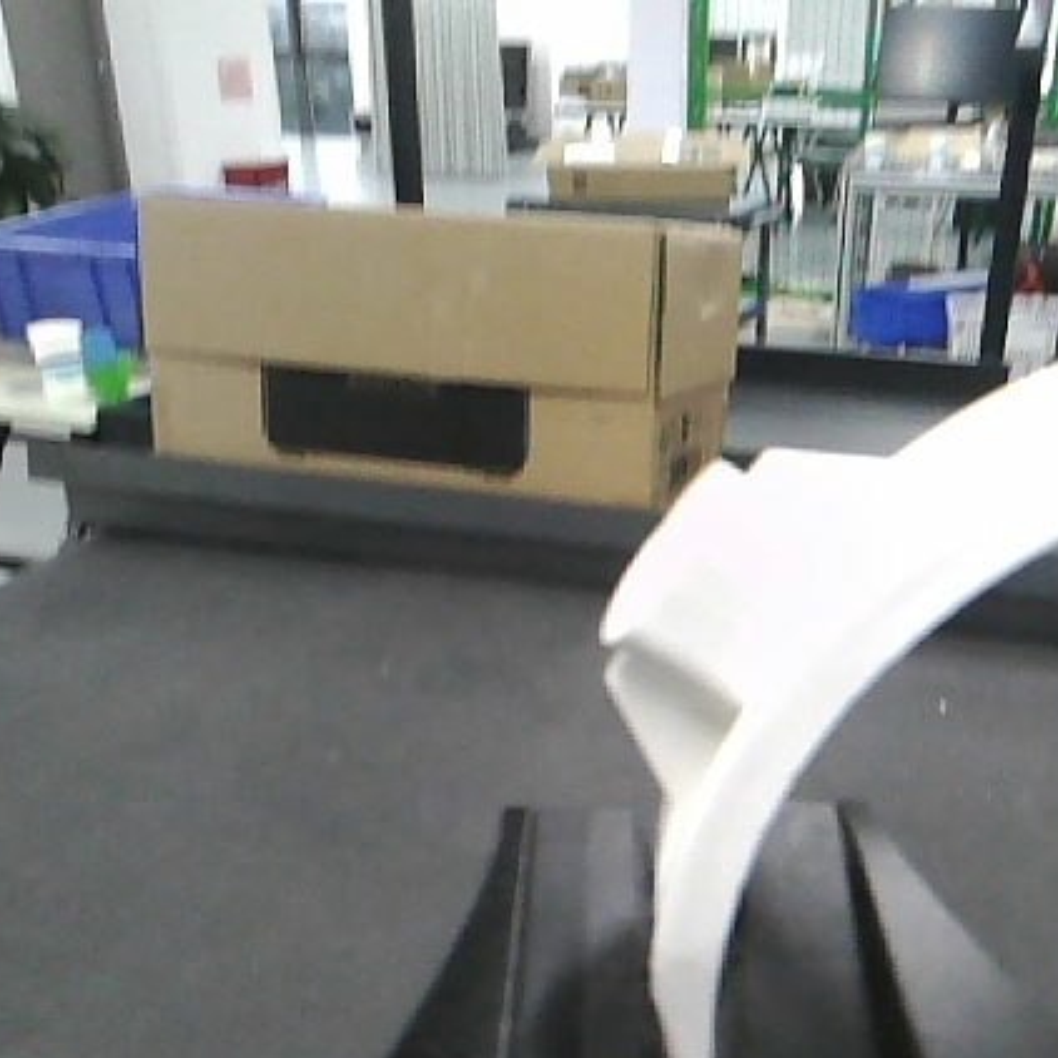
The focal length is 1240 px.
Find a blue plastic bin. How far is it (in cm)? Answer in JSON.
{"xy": [61, 261], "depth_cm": 175.8}
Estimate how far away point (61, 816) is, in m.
0.747
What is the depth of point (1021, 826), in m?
0.752
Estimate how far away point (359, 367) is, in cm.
106.4
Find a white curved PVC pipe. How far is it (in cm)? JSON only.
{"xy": [796, 575], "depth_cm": 9.1}
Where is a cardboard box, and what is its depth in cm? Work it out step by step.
Position in the image: (550, 357)
Edges: (149, 328), (734, 370)
Apparent span = √((734 - 149)² + (370 - 328)²) = 587 px
Real span ≈ 53.1 cm
Depth = focal length × real span / apparent span = 1240 × 53.1 / 587 = 112.2 cm
